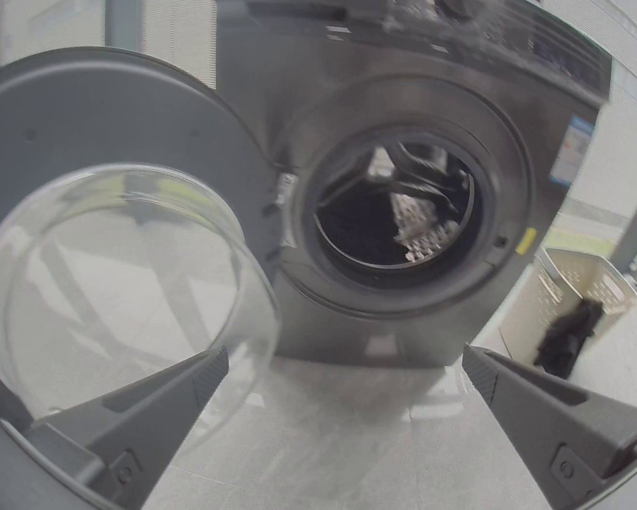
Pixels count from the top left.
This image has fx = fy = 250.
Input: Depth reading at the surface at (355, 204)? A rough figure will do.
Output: 689 mm.
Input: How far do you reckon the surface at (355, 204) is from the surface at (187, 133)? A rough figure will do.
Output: 546 mm.
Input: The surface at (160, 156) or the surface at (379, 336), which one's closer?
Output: The surface at (160, 156).
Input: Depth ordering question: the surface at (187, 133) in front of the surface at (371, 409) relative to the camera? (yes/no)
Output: Yes.
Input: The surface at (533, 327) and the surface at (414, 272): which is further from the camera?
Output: The surface at (533, 327).
